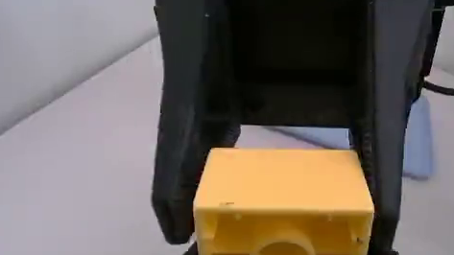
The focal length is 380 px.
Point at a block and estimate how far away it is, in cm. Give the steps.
Pixel: (284, 183)
Opposite edges: (198, 245), (368, 245)
Span in pixels = 368 - 198 = 170 px
Actual span ≈ 3.2 cm
Distance from the camera = focal length * actual span / span in pixels = 380 * 3.2 / 170 = 7.2 cm
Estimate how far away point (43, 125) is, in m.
0.479
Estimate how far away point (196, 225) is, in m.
0.068
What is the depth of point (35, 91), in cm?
50.6
